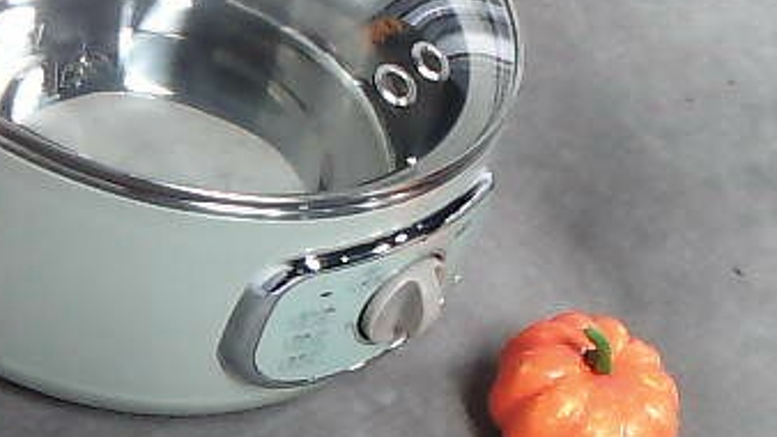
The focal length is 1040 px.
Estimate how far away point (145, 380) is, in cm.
36.9
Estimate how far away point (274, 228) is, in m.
0.323
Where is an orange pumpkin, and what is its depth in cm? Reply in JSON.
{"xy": [582, 403], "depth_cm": 43.3}
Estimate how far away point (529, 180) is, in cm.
58.5
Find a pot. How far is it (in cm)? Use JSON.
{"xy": [168, 65], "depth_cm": 49.5}
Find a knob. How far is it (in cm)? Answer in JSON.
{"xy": [403, 307], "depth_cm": 38.3}
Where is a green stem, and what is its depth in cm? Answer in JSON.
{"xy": [598, 357], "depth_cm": 44.3}
